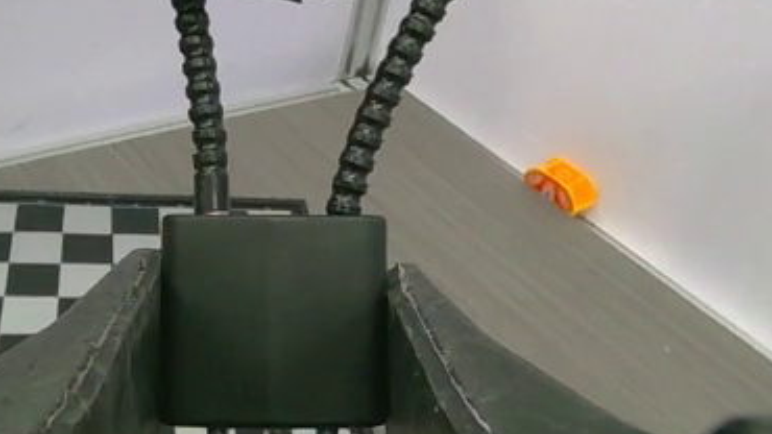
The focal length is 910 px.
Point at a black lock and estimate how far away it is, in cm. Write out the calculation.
Location: (272, 320)
Edges: (274, 215), (274, 426)
Apparent size = 426 - 215 = 211 px
Physical size: about 3.0 cm
Depth = focal length * physical size / apparent size = 910 * 3.0 / 211 = 12.9 cm
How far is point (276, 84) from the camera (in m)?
1.014
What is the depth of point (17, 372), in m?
0.096
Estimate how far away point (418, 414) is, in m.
0.098
